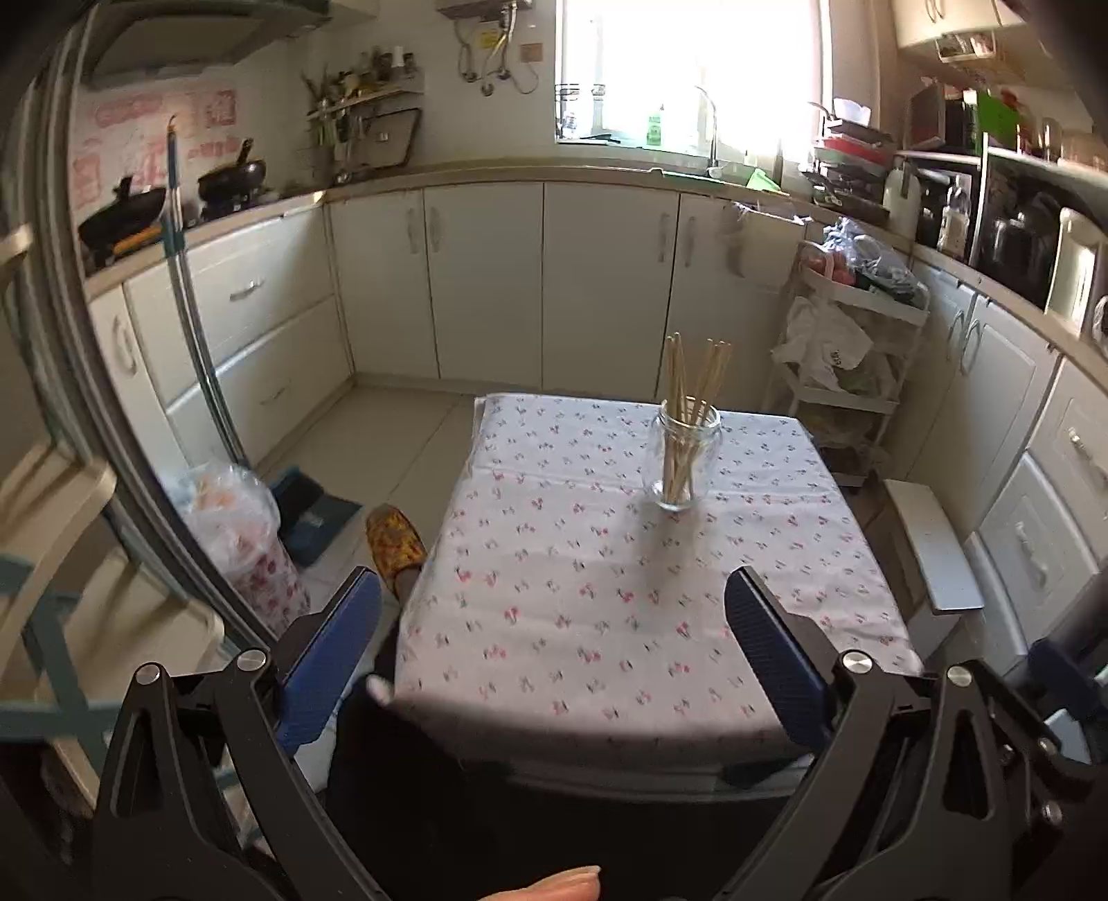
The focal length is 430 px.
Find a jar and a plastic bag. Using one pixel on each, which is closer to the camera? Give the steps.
Jar: at (678, 467), depth ≈ 46.2 cm
Plastic bag: at (840, 345), depth ≈ 85.8 cm
Compare the depths: 46.2 < 85.8
Answer: jar
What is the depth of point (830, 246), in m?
0.795
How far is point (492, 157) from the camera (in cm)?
141.6
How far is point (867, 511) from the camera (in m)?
1.014
